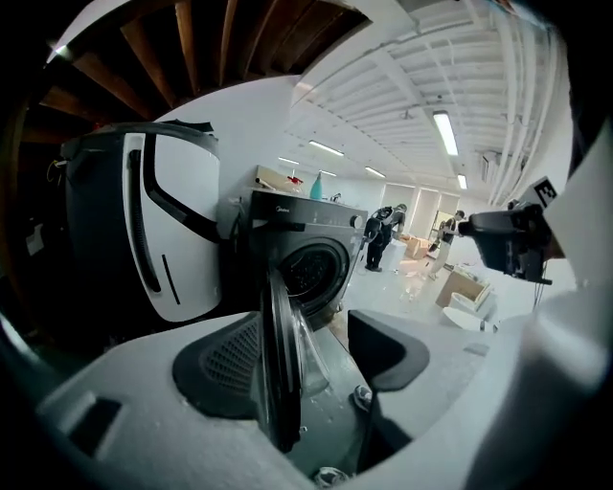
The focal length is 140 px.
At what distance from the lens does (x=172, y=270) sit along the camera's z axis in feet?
1.465

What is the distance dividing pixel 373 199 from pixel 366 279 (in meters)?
4.639

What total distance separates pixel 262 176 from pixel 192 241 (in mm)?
1367

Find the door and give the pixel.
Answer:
(279, 364)

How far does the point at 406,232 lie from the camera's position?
16.982 ft

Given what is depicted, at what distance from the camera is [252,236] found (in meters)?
0.487

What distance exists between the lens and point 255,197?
44.3cm

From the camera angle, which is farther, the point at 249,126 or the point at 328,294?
the point at 249,126

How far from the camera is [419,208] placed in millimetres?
4904

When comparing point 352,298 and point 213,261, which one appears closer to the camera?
point 213,261

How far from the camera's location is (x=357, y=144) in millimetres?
3555

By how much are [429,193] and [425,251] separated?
2363 mm

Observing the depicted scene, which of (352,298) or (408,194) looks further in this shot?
(408,194)

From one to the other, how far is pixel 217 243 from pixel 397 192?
6.721 meters

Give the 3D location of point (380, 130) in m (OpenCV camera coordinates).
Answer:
(1.660, -2.468, 2.536)

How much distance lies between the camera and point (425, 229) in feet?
15.625

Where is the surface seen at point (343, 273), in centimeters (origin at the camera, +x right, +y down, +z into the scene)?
(21.6, 18.4, 81.0)

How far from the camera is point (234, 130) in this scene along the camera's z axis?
131.3 cm
